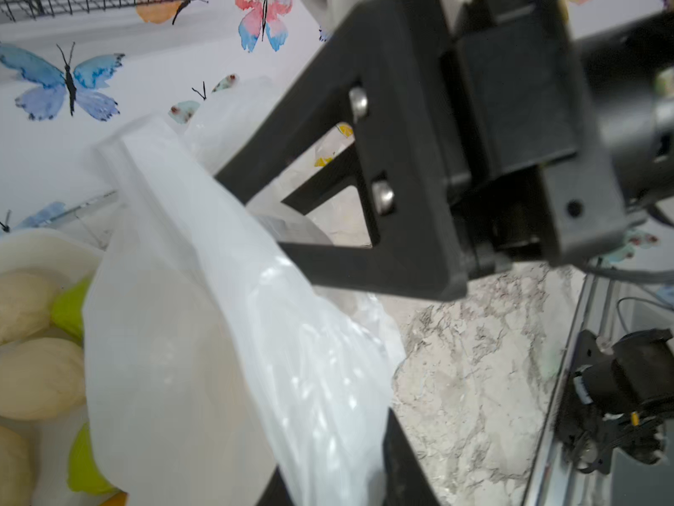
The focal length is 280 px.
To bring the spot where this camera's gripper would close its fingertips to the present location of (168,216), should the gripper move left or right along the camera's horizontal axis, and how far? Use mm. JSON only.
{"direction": "left", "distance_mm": 40}

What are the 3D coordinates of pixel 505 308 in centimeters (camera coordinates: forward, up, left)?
(49.3, -9.2, -30.0)

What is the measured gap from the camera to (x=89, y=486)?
0.810 ft

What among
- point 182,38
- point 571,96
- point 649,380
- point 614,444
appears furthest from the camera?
point 182,38

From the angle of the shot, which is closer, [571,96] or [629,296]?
[571,96]

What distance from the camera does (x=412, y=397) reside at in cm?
38.3

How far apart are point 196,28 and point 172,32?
1.60 inches

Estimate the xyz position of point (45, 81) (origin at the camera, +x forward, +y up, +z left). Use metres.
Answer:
(0.375, 0.206, 0.373)

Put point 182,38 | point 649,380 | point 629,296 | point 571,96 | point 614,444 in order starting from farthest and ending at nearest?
point 629,296
point 182,38
point 614,444
point 649,380
point 571,96

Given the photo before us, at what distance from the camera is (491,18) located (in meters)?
0.068

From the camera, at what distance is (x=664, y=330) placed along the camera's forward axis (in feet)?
1.118

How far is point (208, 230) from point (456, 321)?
18.52 inches

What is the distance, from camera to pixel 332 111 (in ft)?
0.266

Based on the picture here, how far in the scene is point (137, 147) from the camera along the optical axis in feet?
0.219

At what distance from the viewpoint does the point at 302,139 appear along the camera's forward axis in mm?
86

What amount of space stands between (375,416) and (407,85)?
8.0 centimetres

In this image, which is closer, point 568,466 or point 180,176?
point 180,176

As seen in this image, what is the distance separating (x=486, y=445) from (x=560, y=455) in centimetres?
11.3

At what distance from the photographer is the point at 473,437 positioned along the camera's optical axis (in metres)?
0.368

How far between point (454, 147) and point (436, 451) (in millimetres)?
396

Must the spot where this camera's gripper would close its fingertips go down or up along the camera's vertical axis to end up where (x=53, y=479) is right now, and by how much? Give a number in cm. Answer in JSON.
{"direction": "down", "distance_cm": 15.4}

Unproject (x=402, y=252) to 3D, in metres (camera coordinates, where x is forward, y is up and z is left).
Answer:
(0.076, 0.000, -0.018)

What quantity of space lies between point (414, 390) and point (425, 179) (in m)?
0.386

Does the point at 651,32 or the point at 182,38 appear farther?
the point at 182,38

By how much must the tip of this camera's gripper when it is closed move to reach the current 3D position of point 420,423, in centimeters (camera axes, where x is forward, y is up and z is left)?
(27.2, -15.7, -10.7)

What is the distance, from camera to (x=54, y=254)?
1.183ft

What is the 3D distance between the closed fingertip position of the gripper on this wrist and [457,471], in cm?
35.3
